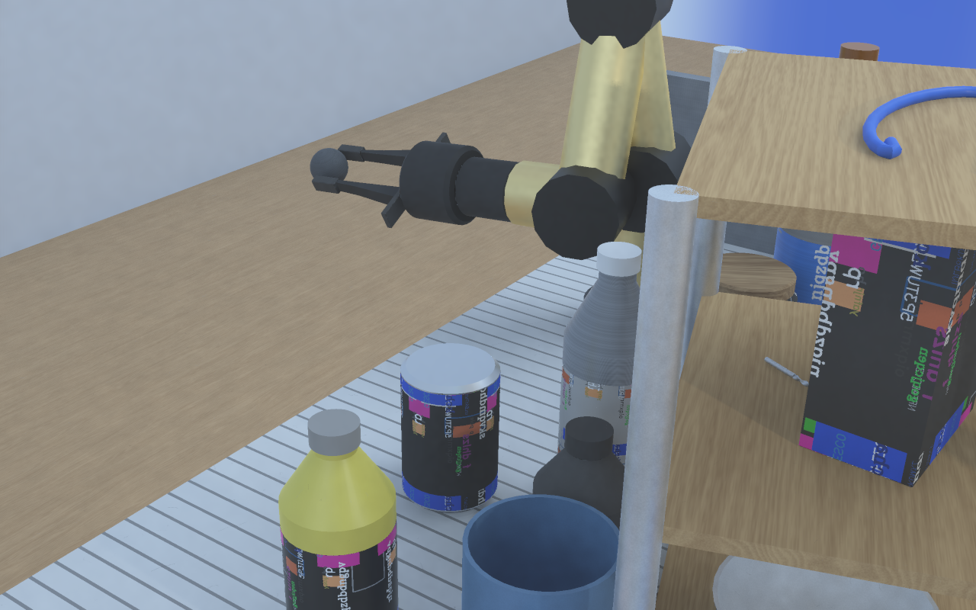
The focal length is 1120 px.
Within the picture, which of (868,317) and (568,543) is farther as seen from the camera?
(568,543)

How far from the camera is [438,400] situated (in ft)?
2.619

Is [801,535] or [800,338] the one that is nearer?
[801,535]

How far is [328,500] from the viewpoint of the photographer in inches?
25.02

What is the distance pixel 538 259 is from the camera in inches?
118.04

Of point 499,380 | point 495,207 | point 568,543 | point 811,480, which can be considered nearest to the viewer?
point 811,480

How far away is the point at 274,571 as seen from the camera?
780 mm

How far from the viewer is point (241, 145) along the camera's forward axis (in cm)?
359.8

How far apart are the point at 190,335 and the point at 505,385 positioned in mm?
1694

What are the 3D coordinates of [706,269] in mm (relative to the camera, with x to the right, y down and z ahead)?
(150, -24, 770)

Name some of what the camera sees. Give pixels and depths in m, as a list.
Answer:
- can (450, 427): 0.807 m
- box (892, 355): 0.556 m

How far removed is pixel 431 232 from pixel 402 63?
1.277 metres

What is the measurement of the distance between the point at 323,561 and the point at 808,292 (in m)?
0.504

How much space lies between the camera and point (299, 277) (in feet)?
9.407

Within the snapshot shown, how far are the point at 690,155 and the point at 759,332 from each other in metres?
0.245

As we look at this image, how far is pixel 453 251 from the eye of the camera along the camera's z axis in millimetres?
3039

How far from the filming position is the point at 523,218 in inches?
40.45

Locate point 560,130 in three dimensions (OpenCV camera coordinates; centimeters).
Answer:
(26.2, -63.6, 407.3)
